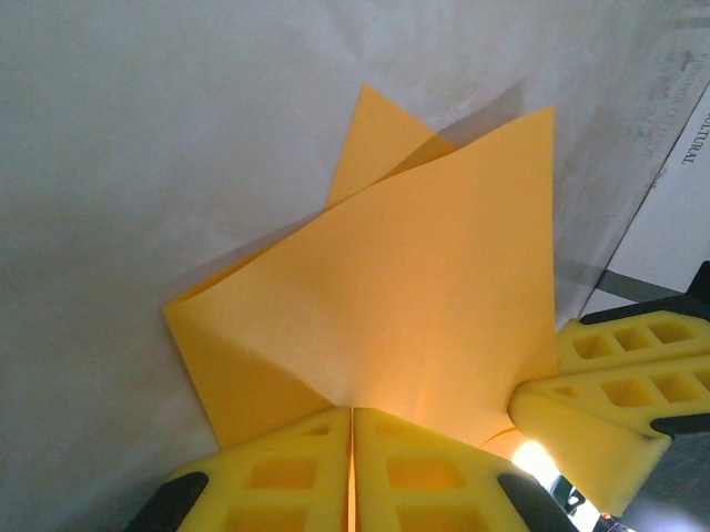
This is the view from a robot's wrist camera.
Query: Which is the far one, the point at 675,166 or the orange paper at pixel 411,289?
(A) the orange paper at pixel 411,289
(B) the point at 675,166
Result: B
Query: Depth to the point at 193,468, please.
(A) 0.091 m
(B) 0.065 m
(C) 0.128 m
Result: B
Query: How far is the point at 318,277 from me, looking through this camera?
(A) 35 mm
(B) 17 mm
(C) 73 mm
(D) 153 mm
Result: C
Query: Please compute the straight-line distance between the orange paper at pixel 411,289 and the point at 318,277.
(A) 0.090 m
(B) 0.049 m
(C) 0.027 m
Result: C
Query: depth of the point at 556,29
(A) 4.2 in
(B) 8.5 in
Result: A
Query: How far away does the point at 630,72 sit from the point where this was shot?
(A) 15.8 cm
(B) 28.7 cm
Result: A
